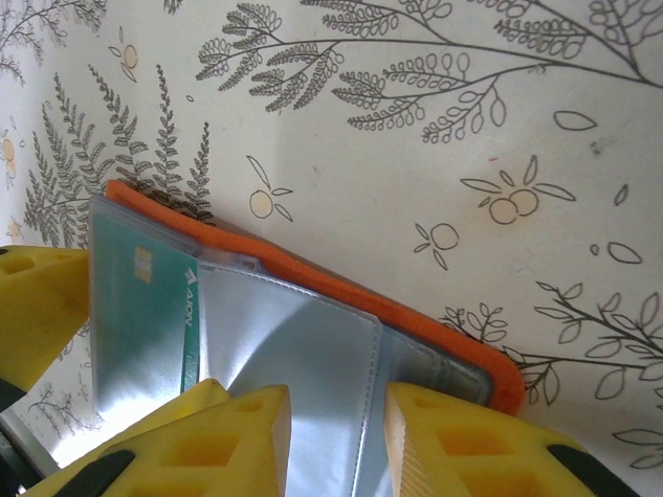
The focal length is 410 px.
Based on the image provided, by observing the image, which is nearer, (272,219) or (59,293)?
(272,219)

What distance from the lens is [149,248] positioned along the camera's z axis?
0.126 metres

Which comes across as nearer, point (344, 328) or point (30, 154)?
point (344, 328)

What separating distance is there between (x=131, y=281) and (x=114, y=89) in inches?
2.71

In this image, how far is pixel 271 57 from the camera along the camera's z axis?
4.00 inches

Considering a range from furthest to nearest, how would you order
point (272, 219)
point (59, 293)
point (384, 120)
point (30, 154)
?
1. point (30, 154)
2. point (59, 293)
3. point (272, 219)
4. point (384, 120)

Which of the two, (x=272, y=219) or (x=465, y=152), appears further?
(x=272, y=219)

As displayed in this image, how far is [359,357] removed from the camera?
94mm

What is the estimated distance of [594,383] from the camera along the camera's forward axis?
7.3cm

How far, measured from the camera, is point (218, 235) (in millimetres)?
119

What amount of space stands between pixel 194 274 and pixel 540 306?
0.088 meters

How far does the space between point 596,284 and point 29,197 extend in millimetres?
244

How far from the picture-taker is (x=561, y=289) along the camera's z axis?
0.242 feet

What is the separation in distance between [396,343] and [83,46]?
15.6 centimetres

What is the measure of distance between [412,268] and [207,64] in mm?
81

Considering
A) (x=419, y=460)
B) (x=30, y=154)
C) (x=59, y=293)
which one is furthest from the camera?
(x=30, y=154)

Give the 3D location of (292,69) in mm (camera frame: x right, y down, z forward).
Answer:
(-9, -43, 99)

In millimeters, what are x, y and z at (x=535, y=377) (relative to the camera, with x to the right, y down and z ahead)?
(40, 25, 79)

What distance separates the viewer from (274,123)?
4.13 inches

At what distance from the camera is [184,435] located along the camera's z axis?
2.74 inches

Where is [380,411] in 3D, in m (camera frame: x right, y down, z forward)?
(0.011, 0.038, 0.094)

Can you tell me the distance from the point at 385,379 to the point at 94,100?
0.480 ft

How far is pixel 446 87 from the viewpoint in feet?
0.258
